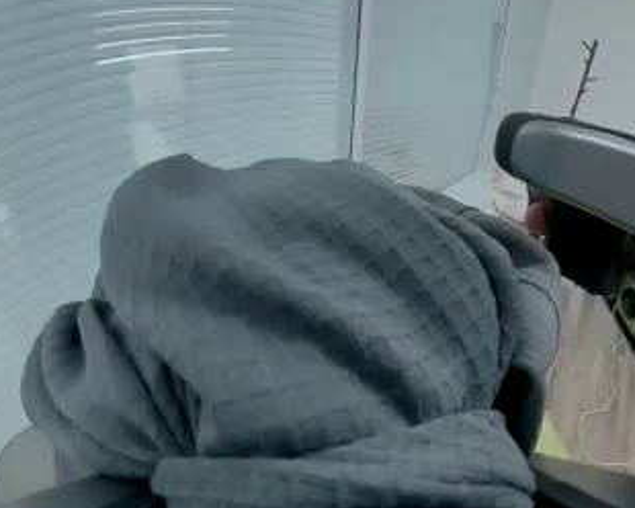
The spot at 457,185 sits 135.2 cm from the camera.
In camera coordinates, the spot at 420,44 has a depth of 78.5 cm.
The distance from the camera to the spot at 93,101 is 36.1 cm.
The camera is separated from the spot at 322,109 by 66.7 cm.
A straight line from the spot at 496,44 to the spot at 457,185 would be 66.8 cm long.
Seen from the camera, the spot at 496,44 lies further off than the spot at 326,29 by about 54.5 cm.
